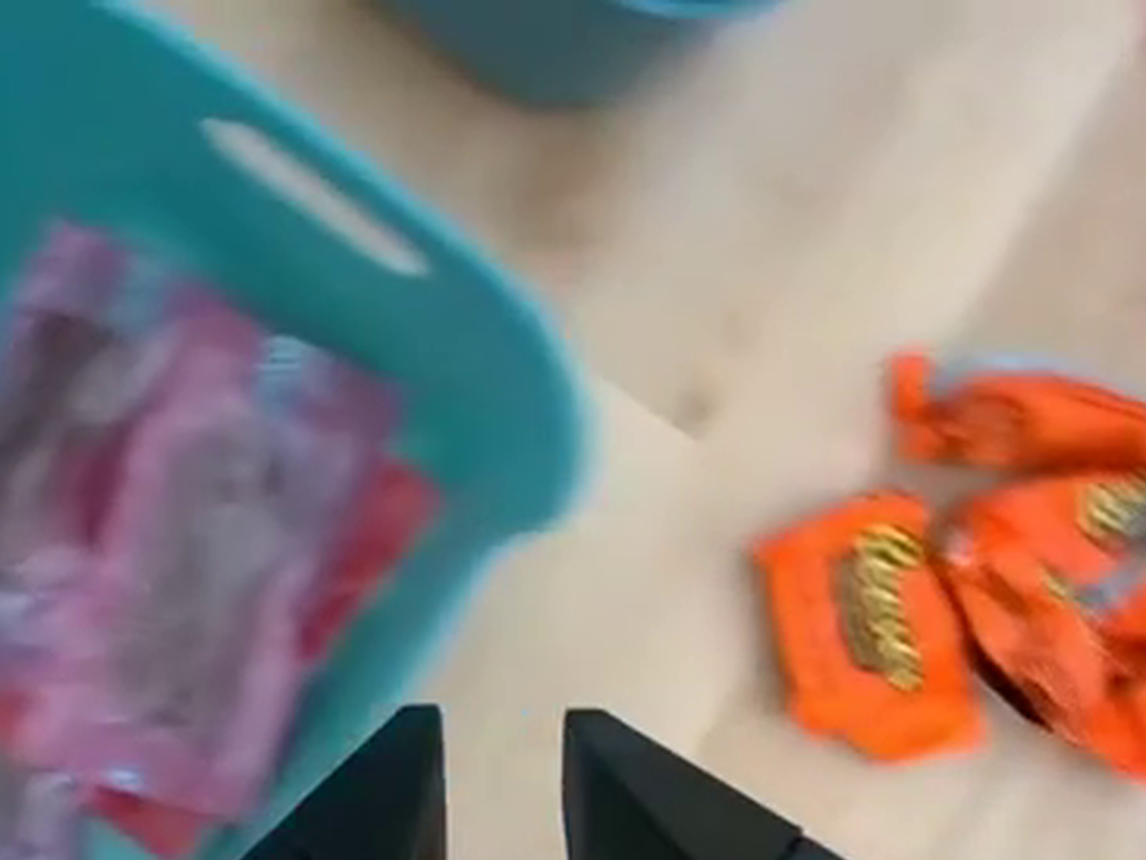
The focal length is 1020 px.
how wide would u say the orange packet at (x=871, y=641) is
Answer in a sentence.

From the image, the width of the orange packet at (x=871, y=641) is estimated at 4.7 centimetres.

